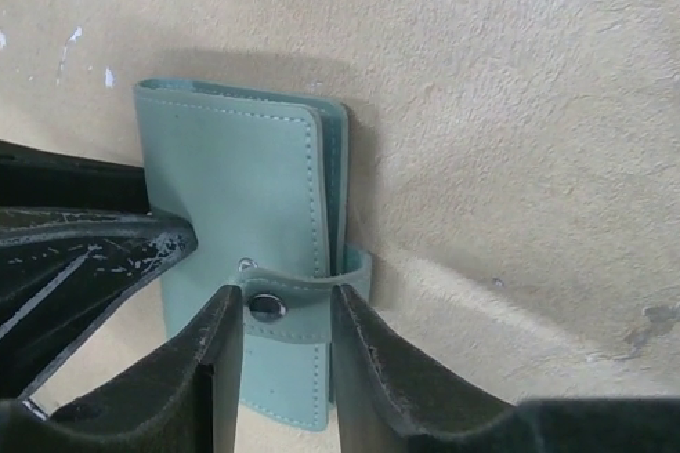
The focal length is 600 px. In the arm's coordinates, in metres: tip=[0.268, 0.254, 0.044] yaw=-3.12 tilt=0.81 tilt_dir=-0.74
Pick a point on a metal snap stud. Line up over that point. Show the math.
Metal snap stud: pixel (266, 305)
Going straight down, the gripper lands at: (337, 263)
Error right in the image ≈ -0.011 m
Error up in the image ≈ -0.010 m
Image right, in the arm's axes = (cos(yaw), sin(yaw)) = (cos(-3.12), sin(-3.12)) = (-1.000, -0.022)
Image up, in the arm's axes = (-sin(yaw), cos(yaw)) = (0.022, -1.000)
Move = error right * image right + error up * image up = -0.011 * (-1.000, -0.022) + (-0.010) * (0.022, -1.000) = (0.011, 0.010) m
Target = tip + move = (0.268, 0.254) + (0.011, 0.010) = (0.279, 0.264) m
Length of the move = sqrt(0.011^2 + 0.010^2) = 0.015 m
Lined up already (within 0.02 m)? 0.015 < 0.02, so yes
